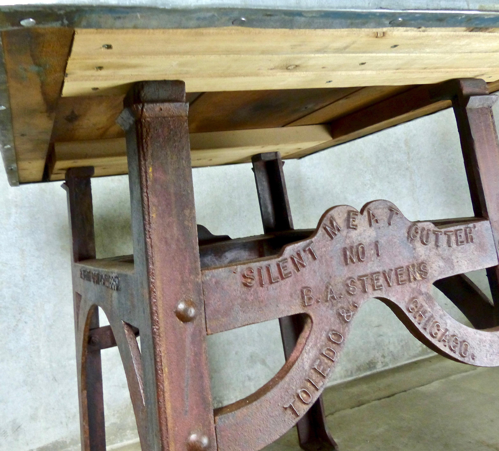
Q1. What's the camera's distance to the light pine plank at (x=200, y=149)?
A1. approximately 7.3 ft

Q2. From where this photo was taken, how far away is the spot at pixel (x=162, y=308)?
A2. approximately 4.9 ft

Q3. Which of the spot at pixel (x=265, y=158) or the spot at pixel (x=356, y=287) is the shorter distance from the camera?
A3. the spot at pixel (x=356, y=287)

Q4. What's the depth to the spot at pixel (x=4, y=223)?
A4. approximately 9.5 ft

